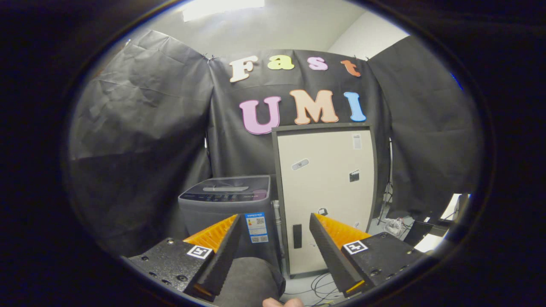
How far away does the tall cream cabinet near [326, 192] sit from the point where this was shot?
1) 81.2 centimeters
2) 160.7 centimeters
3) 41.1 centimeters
3
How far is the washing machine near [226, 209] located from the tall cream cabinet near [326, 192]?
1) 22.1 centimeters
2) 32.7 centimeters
2
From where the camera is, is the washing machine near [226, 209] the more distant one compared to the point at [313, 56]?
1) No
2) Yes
1
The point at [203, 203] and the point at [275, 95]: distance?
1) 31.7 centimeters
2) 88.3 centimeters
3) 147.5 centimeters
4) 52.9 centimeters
2
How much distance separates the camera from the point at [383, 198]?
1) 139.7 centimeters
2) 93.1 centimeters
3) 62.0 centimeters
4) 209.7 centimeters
2
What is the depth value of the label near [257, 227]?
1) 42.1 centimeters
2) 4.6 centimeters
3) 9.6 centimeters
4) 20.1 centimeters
1
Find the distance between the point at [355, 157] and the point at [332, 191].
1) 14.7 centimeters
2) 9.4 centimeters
1
